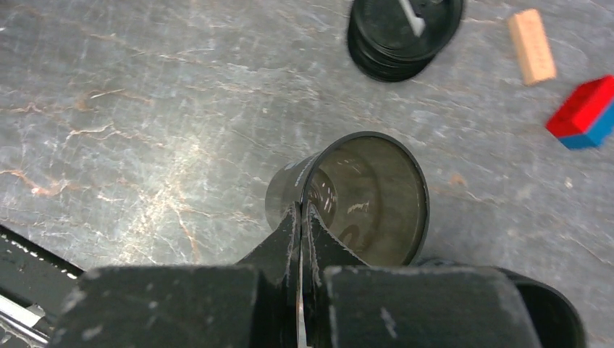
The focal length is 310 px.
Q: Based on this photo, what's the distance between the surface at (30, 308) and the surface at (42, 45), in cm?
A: Roughly 25.5 cm.
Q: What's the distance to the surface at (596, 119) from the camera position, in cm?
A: 30.5 cm from the camera.
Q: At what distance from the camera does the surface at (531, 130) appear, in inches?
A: The depth is 13.1 in.
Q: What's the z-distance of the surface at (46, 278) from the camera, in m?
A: The depth is 0.298 m.
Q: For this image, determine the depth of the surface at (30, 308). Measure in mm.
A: That's 296 mm.
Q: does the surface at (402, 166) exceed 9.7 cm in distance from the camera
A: Yes
